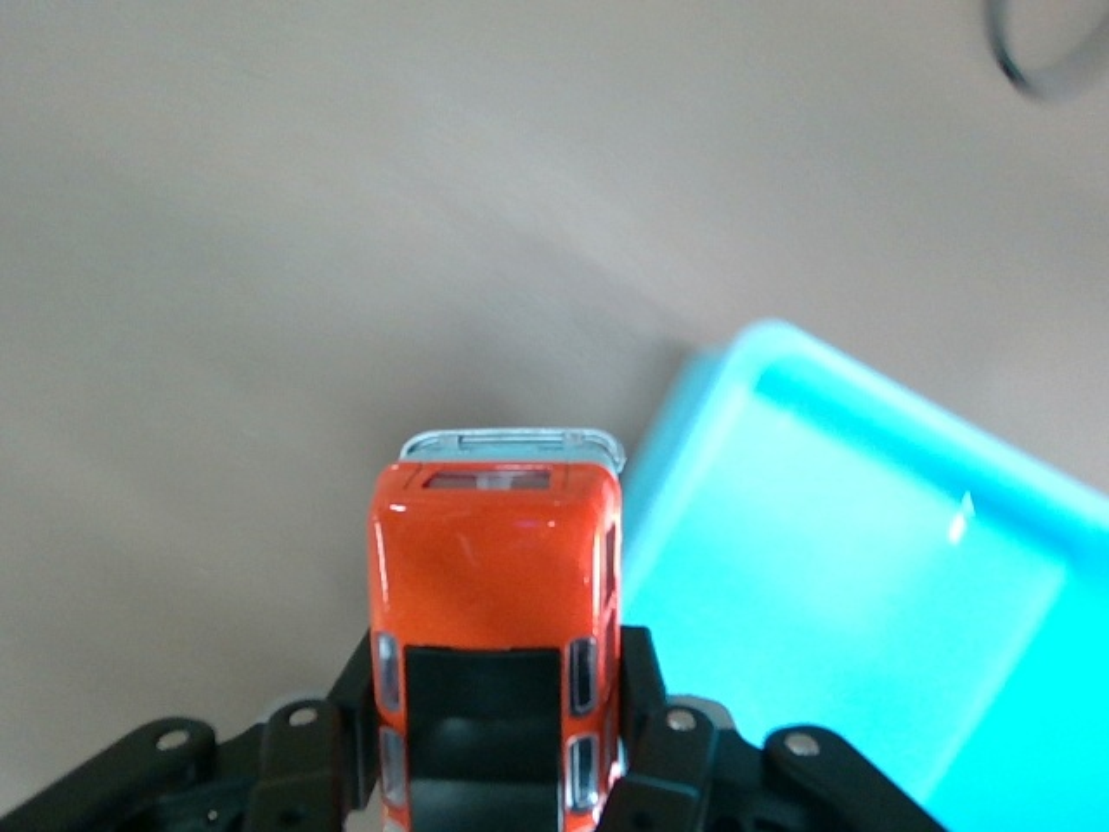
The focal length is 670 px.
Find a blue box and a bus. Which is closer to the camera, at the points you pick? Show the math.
Blue box: pixel (849, 564), depth ≈ 33.0 cm
Bus: pixel (494, 524), depth ≈ 10.9 cm
Comparison: 10.9 < 33.0
Closer: bus
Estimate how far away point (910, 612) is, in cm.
33.4
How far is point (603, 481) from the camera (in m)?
0.118
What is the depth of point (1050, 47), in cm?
30.8
